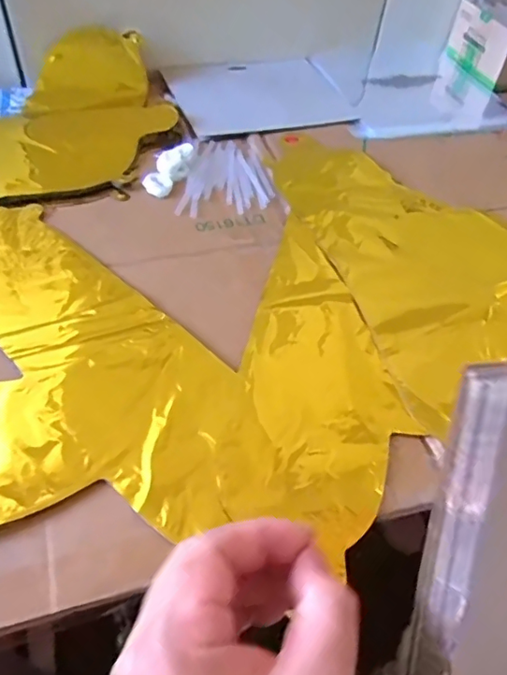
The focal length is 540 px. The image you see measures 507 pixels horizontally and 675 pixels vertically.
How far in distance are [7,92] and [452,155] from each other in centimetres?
52.1

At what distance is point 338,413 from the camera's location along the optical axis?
367 millimetres

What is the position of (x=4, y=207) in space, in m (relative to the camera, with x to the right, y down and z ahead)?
(-0.218, -0.114, 0.470)

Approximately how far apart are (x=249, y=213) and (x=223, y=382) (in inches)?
7.72

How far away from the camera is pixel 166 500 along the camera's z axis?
31.8 cm

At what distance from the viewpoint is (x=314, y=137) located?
58.7cm

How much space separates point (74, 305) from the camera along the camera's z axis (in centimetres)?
40.5

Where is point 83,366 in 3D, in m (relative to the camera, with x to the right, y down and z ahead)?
(-0.116, 0.020, 0.367)

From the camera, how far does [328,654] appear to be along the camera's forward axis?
0.16 metres

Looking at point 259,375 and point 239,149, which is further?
point 239,149

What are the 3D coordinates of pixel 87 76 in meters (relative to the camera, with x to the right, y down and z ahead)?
(-0.186, -0.293, 0.602)

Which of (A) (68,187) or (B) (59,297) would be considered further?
(A) (68,187)

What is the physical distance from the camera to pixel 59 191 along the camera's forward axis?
0.50m

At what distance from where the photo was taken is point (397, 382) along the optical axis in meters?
0.39

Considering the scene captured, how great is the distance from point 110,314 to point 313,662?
11.53 inches

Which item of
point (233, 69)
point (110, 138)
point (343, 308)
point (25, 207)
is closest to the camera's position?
point (343, 308)

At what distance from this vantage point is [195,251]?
0.46m

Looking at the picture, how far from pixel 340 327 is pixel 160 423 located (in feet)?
0.51

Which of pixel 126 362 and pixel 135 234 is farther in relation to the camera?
pixel 135 234

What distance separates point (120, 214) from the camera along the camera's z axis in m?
0.49

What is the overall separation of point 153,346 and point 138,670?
24.9cm

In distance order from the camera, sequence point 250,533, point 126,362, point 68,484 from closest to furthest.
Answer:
point 250,533 < point 68,484 < point 126,362
